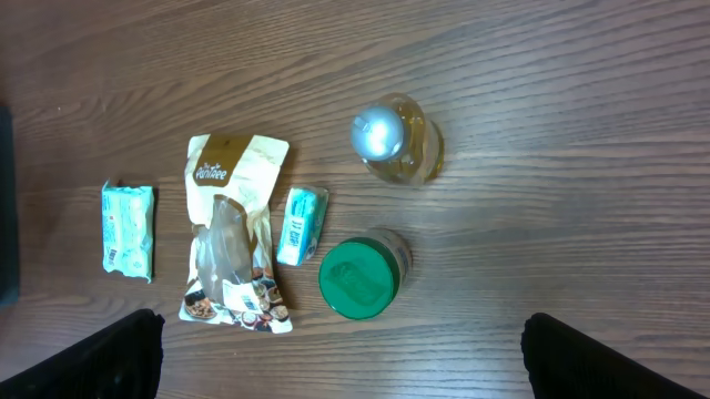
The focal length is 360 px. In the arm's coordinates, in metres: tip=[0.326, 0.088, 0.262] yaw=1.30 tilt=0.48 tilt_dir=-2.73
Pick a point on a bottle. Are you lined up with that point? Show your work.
Bottle: pixel (397, 139)
Spot straight below the gripper: (439, 218)
Error right in the picture: about -0.011 m
Error up in the picture: about 0.061 m
Picture right, in the arm's axes = (cos(yaw), sin(yaw)) = (cos(1.30), sin(1.30)) = (0.267, 0.964)
Picture up, in the arm's axes = (-sin(yaw), cos(yaw)) = (-0.964, 0.267)
Move = error right * picture right + error up * picture up = -0.011 * (0.267, 0.964) + 0.061 * (-0.964, 0.267) = (-0.062, 0.006) m
New position = tip + move = (0.326, 0.088) + (-0.062, 0.006) = (0.264, 0.094) m
Length of the move = sqrt((-0.062)^2 + 0.006^2) = 0.062 m
Lined up (within 0.02 m)? 0.062 >= 0.02, so no
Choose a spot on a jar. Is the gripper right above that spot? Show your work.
Jar: pixel (357, 277)
Spot straight below the gripper: (439, 218)
Error right in the picture: about -0.058 m
Error up in the picture: about -0.042 m
Picture right, in the arm's axes = (cos(yaw), sin(yaw)) = (cos(1.30), sin(1.30)) = (0.267, 0.964)
Picture up, in the arm's axes = (-sin(yaw), cos(yaw)) = (-0.964, 0.267)
Move = error right * picture right + error up * picture up = -0.058 * (0.267, 0.964) + (-0.042) * (-0.964, 0.267) = (0.025, -0.067) m
New position = tip + move = (0.326, 0.088) + (0.025, -0.067) = (0.351, 0.021) m
Length of the move = sqrt(0.025^2 + (-0.067)^2) = 0.072 m
Lined up (within 0.02 m)? 0.072 >= 0.02, so no
